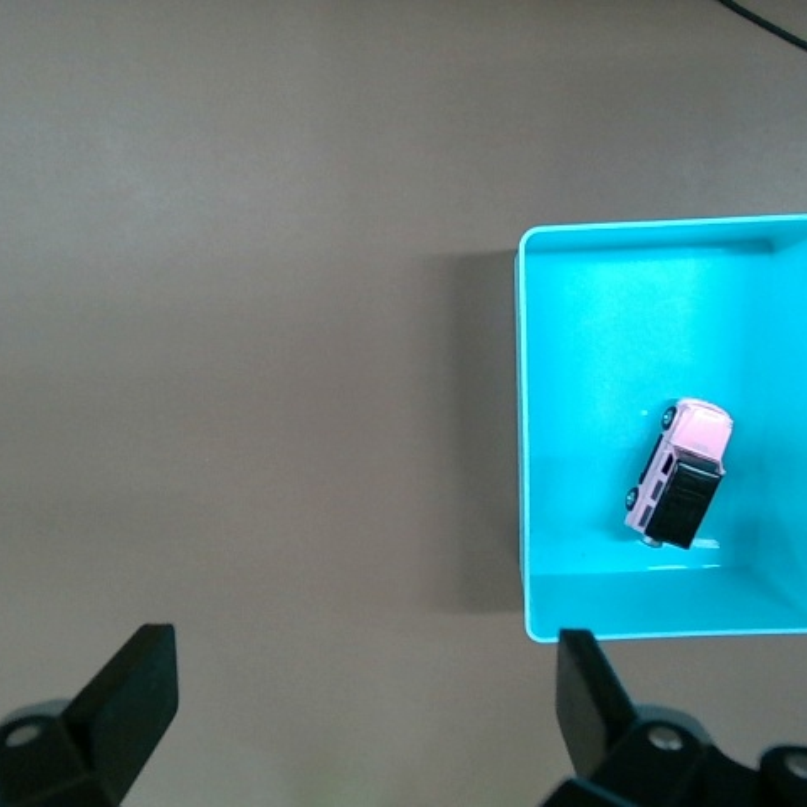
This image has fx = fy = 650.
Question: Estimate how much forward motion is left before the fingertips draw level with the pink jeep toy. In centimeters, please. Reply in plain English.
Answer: Measured along the approach axis, the fingertips are short of the pink jeep toy by 37.2 centimetres.

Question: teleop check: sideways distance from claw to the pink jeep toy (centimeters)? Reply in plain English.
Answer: The sideways correction needed to align the end effector with the pink jeep toy is 22.6 centimetres to the right.

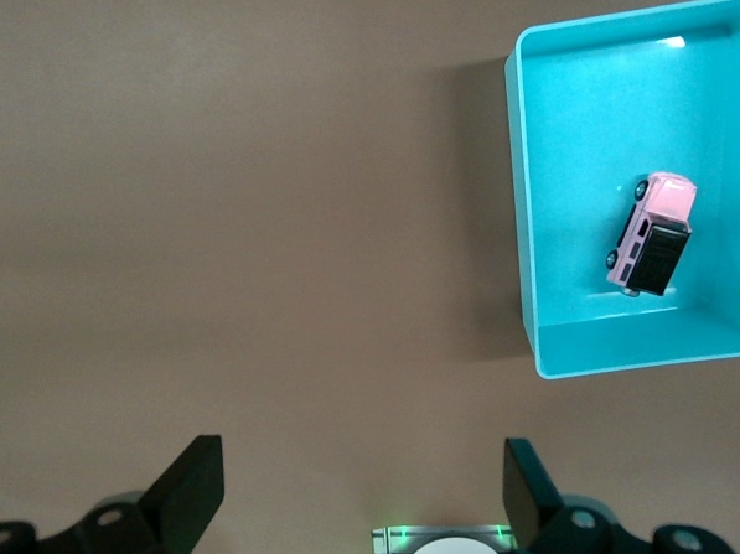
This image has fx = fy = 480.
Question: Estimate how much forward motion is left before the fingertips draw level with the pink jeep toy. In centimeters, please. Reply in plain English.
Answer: Measured along the approach axis, the fingertips are short of the pink jeep toy by 32.0 centimetres.

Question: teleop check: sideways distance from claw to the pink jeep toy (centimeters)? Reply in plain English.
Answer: The sideways correction needed to align the end effector with the pink jeep toy is 27.2 centimetres to the right.

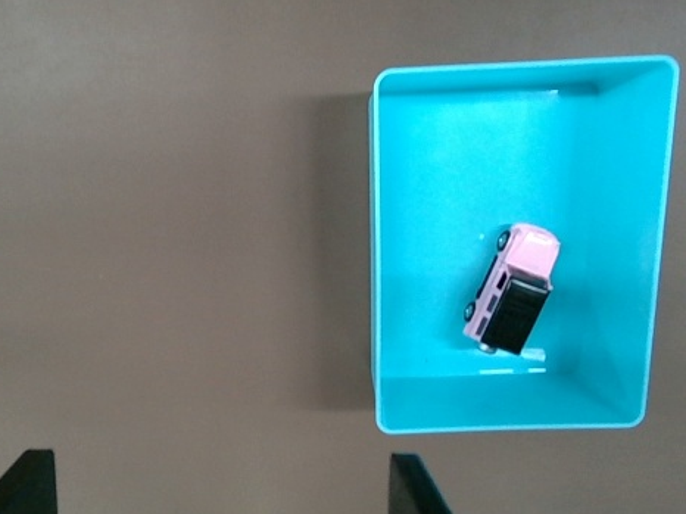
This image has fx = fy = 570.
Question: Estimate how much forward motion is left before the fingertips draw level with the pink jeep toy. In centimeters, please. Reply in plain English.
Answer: Measured along the approach axis, the fingertips are short of the pink jeep toy by 37.5 centimetres.

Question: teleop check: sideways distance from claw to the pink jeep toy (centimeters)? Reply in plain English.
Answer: The sideways correction needed to align the end effector with the pink jeep toy is 24.1 centimetres to the right.

